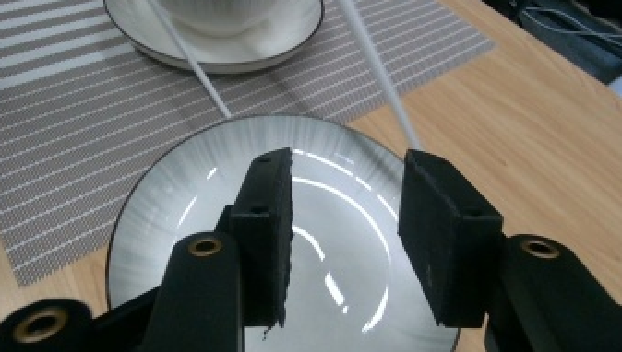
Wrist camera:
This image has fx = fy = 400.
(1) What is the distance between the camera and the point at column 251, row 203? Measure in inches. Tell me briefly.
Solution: 3.1 inches, roughly.
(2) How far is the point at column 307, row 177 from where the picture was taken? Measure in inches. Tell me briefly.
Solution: Approximately 10.2 inches.
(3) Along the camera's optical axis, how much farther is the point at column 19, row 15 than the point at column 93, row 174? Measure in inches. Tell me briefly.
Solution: About 2.8 inches.
